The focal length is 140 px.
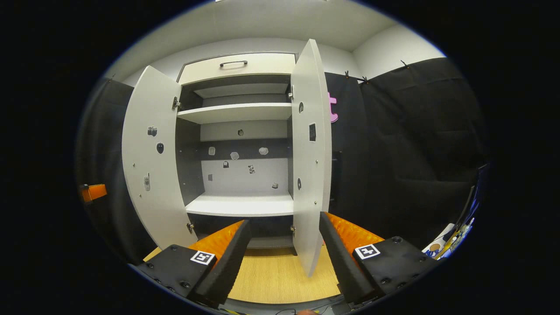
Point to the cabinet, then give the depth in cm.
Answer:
(238, 65), 18.3 cm

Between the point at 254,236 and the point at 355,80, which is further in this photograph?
the point at 355,80

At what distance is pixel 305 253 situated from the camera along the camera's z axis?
157 millimetres

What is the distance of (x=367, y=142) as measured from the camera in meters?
0.43

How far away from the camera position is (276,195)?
12.63 inches

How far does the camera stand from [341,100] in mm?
420

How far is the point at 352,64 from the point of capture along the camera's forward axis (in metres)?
0.57

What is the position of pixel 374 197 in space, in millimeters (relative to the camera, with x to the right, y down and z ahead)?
(343, 152, 414)

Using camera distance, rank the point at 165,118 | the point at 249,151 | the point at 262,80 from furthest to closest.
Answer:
the point at 249,151 > the point at 262,80 > the point at 165,118

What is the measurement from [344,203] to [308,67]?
484mm

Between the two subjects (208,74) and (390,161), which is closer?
(208,74)

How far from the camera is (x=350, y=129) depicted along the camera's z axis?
430 mm

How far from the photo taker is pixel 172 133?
0.611 feet

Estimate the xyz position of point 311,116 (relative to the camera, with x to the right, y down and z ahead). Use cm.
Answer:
(3.0, -4.9, 12.8)

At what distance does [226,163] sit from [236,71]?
9.45 inches

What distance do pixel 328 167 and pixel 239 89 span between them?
0.28 meters

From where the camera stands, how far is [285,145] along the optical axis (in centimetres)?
33.9

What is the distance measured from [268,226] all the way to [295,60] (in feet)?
1.37
